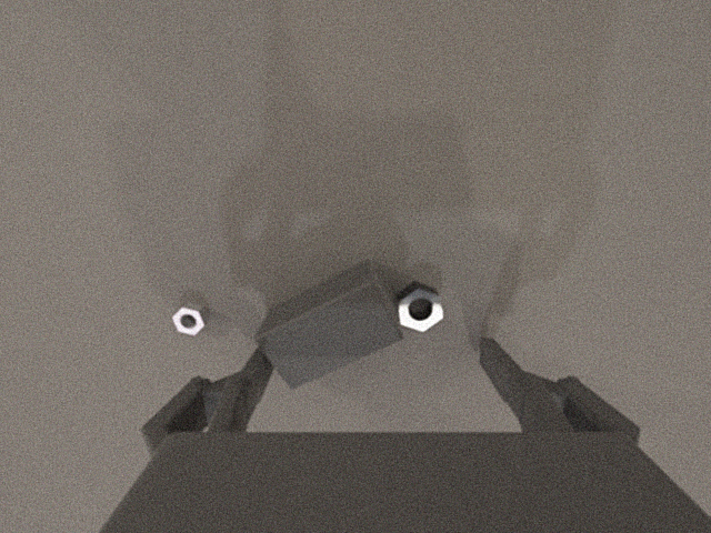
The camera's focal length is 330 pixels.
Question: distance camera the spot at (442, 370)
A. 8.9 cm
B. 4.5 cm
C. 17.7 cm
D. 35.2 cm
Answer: C. 17.7 cm

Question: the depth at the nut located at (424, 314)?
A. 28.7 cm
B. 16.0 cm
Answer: B. 16.0 cm

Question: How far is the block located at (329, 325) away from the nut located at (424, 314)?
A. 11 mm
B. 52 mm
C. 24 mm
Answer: B. 52 mm

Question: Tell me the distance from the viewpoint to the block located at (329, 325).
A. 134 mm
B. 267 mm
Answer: A. 134 mm

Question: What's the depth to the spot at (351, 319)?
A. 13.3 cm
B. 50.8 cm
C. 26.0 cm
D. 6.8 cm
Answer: A. 13.3 cm

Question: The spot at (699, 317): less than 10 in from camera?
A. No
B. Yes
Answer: B. Yes

